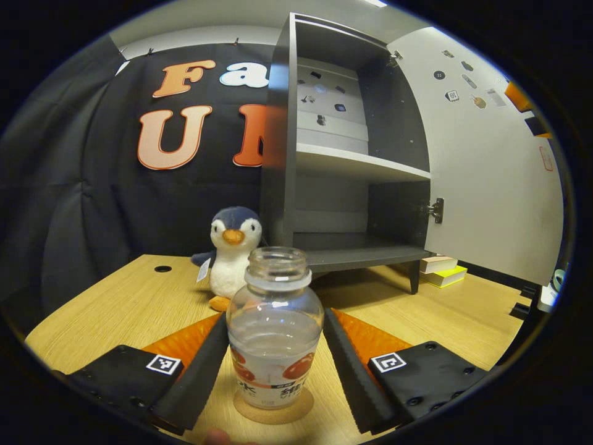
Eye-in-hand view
**Hey, which is nearer the camera, the point at (x=331, y=211) or the point at (x=146, y=290)?
(a) the point at (x=146, y=290) (b) the point at (x=331, y=211)**
(a)

**Straight-line distance, the point at (x=315, y=169) to the point at (x=226, y=268)?
(a) 32 centimeters (b) 70 centimeters**
(a)

**In terms of distance from the camera, does the point at (x=226, y=268) exceed the point at (x=315, y=169)?
(a) Yes (b) No**
(b)

**Estimate the distance from the camera to the point at (x=425, y=279).
(a) 51 centimeters (b) 26 centimeters**
(a)

**How much distance separates the camera from the point at (x=358, y=245)?
(a) 33 centimeters (b) 24 centimeters (c) 47 centimeters (d) 66 centimeters**
(c)

